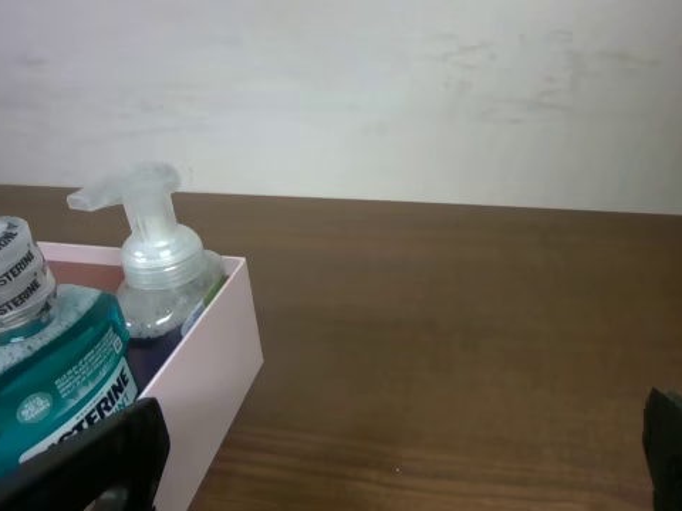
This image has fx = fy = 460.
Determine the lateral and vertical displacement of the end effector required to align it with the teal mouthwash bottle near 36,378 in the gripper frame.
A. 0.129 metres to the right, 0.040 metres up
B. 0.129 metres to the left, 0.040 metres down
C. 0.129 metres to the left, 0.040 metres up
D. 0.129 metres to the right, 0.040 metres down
B.
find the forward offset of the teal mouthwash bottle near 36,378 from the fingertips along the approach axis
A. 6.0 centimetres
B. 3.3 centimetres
A.
